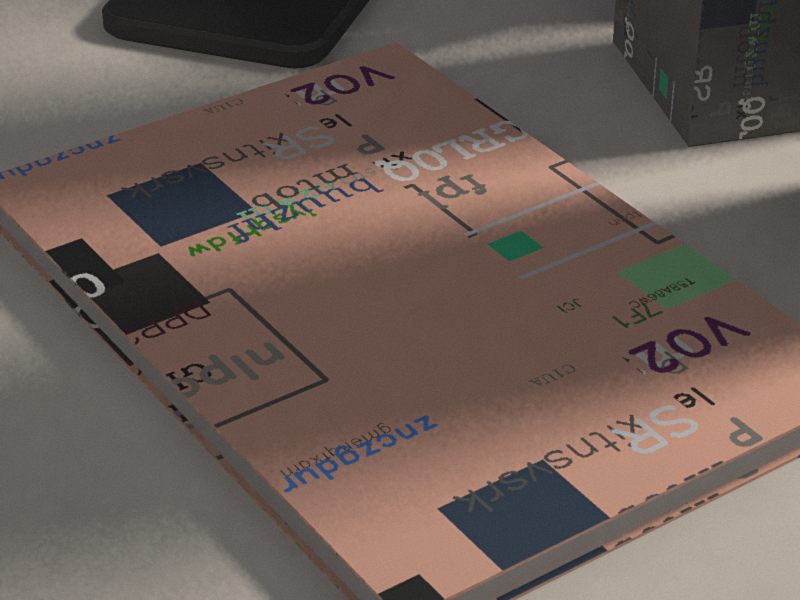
camera distance the spot at pixel <293, 232> minus the spot at pixel <611, 461>: 0.08 m.
the spot at pixel <138, 532> z distance from camera: 0.47 m.
camera-to-spot at pixel <709, 368> distance: 0.50 m.
more remote of the spot at pixel <677, 47> and the spot at pixel <553, 434>: The spot at pixel <677, 47>.
distance camera to the spot at pixel <533, 188>: 0.56 m.
